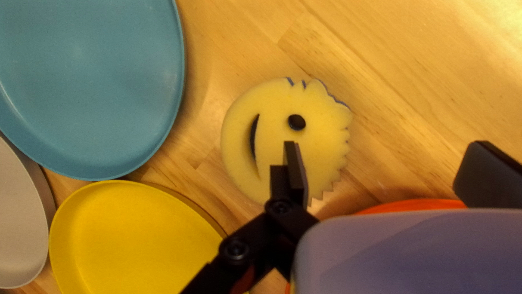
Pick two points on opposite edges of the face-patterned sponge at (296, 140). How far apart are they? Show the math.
Real size ~ 9.8 cm
Opposite edges: (220, 138), (348, 143)
Size in the image = sqrt((348 - 220)**2 + (143 - 138)**2) = 128 px
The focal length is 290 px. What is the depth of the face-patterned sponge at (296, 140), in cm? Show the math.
Distance = focal length * real size / size in the image = 290 * 9.8 / 128 = 22.2 cm
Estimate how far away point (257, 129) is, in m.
0.223
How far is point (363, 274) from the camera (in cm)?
6.4
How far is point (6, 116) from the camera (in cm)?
31.1
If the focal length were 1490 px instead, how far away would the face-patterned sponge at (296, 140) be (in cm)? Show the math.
Distance = focal length * real size / size in the image = 1490 * 9.8 / 128 = 114.1 cm
